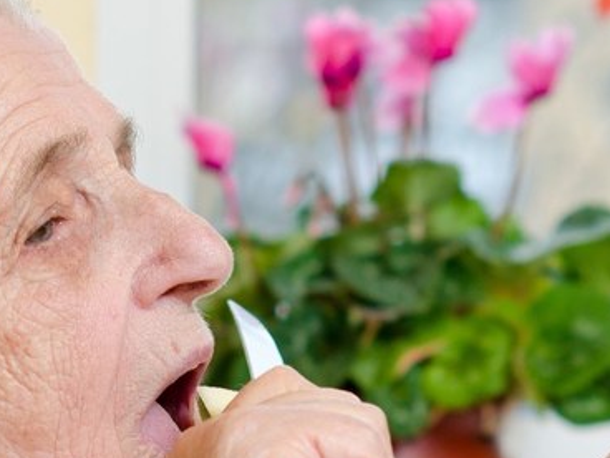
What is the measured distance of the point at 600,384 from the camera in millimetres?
1830

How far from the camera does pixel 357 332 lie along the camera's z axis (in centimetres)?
183

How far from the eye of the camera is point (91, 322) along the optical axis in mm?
1035

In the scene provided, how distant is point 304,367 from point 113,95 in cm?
33

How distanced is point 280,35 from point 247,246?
361 mm

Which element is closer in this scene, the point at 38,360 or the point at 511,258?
the point at 38,360

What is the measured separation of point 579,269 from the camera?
6.15 feet

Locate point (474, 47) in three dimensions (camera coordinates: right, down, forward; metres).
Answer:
(0.18, -0.19, 2.16)

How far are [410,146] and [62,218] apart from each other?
3.00ft

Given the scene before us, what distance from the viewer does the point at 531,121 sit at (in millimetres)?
2184

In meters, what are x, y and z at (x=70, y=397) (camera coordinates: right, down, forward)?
(-0.12, 0.09, 1.02)

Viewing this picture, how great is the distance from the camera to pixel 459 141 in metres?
2.16

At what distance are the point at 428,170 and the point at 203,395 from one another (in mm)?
727

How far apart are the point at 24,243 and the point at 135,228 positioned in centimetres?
6

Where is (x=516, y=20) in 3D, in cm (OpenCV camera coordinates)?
(23, -22, 219)

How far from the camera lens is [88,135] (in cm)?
107

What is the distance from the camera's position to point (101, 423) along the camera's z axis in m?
1.03

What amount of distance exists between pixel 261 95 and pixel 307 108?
0.17 ft

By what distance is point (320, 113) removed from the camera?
7.00ft
